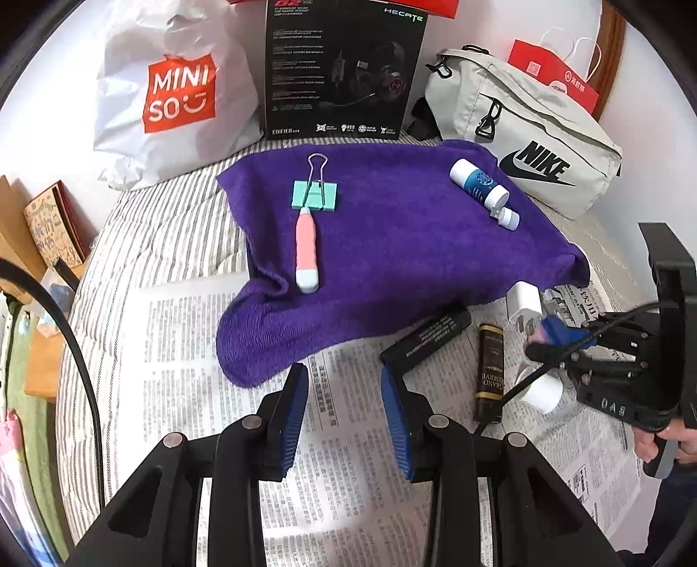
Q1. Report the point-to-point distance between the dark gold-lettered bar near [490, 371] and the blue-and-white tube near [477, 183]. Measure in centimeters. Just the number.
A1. 22.4

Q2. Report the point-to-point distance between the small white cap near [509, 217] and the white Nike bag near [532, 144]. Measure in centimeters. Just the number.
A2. 16.2

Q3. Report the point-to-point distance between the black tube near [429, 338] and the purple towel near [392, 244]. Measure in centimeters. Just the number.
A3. 9.3

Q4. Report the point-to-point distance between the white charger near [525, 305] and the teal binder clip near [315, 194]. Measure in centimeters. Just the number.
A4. 21.4

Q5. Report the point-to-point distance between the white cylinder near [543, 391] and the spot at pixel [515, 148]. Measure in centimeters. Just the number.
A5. 34.0

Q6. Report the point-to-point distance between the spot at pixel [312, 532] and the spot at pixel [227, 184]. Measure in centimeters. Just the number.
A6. 29.1

